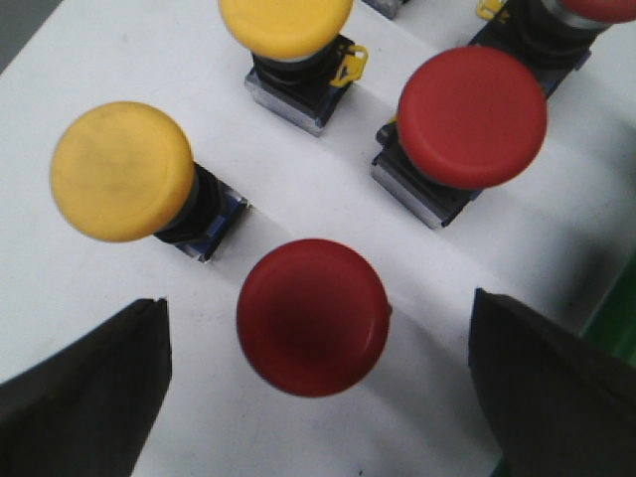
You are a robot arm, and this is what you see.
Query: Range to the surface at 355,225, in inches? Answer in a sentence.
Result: The surface at 355,225 is at a depth of 7.8 inches.
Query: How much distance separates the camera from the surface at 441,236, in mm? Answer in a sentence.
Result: Looking through the camera, the surface at 441,236 is about 196 millimeters away.
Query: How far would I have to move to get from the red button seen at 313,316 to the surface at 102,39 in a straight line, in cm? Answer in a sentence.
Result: Taking depth into account, the red button seen at 313,316 and the surface at 102,39 are 16.9 centimeters apart.
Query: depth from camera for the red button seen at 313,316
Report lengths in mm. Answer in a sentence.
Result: The z-distance from the camera to the red button seen at 313,316 is 119 millimeters.
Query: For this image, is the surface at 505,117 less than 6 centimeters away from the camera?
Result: no
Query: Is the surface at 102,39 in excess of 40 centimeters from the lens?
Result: no
